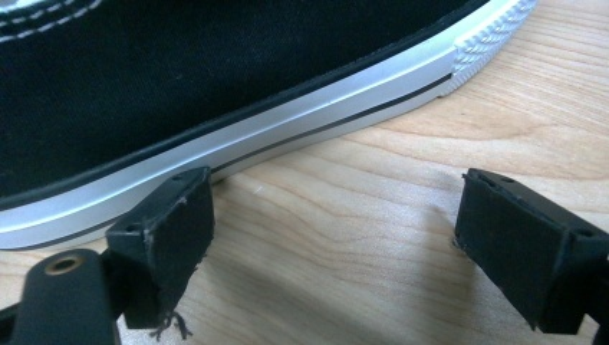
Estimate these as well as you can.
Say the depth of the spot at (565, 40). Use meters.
approx. 0.142 meters
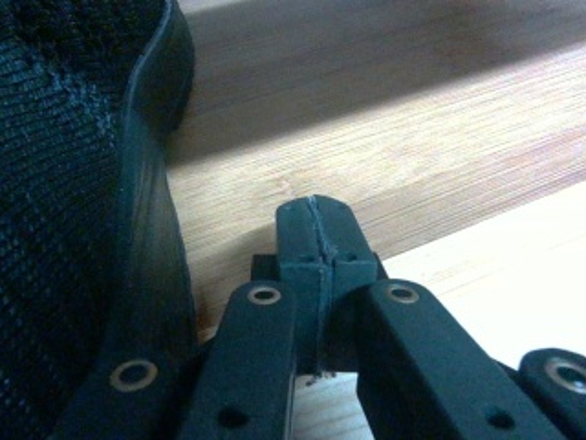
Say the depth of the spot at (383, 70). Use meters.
approx. 0.167 meters
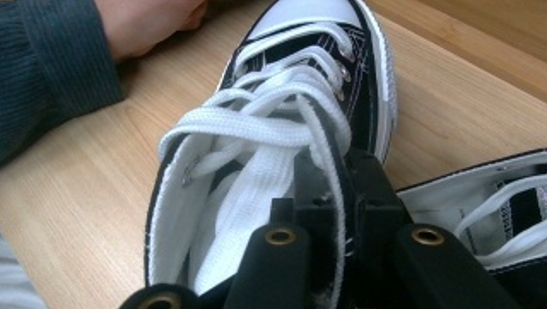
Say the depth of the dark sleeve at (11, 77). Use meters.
approx. 0.249 meters
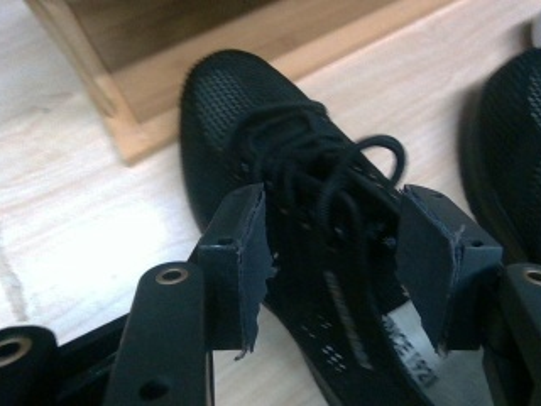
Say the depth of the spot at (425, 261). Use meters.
approx. 0.085 meters
